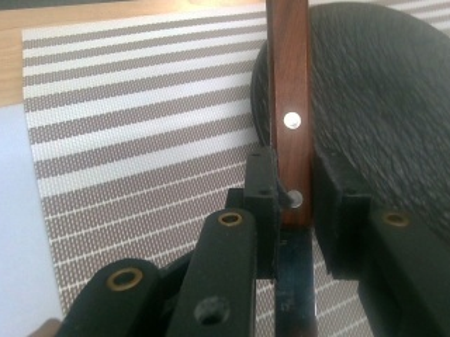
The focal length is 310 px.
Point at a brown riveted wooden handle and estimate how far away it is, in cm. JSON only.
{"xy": [294, 28], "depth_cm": 10.5}
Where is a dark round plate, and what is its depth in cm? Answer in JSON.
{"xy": [412, 114], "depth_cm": 23.6}
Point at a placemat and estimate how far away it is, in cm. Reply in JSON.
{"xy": [144, 136], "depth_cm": 19.1}
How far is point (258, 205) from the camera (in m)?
0.08
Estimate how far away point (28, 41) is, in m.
0.22
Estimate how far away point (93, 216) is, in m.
0.17
